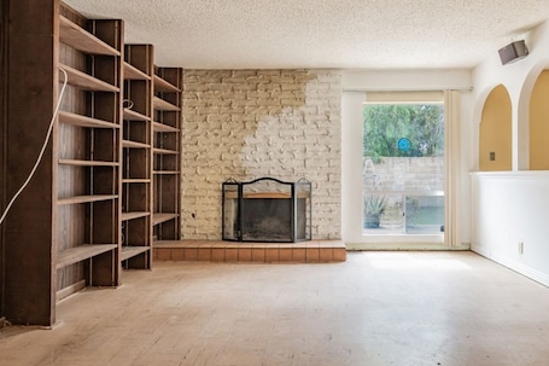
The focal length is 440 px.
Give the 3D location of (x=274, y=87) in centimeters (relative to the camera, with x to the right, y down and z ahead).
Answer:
(1, -124, 566)

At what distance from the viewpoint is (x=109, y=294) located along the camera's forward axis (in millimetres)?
3830

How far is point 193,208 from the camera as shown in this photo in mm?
5798

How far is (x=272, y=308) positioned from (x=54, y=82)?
2.15 metres

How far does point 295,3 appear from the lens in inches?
131

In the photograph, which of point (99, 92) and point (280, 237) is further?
point (280, 237)

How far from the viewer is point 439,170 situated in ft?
18.5

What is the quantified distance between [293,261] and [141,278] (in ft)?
5.41

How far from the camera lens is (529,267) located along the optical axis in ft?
13.3

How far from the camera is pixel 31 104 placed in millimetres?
2989

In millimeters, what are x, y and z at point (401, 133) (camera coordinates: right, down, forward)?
(1699, -662, 5723)

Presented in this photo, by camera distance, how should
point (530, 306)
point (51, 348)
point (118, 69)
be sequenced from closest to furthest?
1. point (51, 348)
2. point (530, 306)
3. point (118, 69)

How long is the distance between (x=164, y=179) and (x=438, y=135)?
3.63m

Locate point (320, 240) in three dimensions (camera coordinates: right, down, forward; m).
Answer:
(0.58, 0.71, 5.47)

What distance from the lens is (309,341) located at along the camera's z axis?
2628 millimetres

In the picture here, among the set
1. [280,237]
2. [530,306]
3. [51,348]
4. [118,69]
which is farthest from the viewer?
[280,237]

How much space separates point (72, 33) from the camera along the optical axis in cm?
332

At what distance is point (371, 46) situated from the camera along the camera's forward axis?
4487 mm

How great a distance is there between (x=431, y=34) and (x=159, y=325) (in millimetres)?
3398

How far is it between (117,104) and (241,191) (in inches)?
78.7

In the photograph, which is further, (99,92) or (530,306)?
(99,92)

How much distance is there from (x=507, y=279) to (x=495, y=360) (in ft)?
6.61

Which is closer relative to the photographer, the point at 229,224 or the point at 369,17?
the point at 369,17
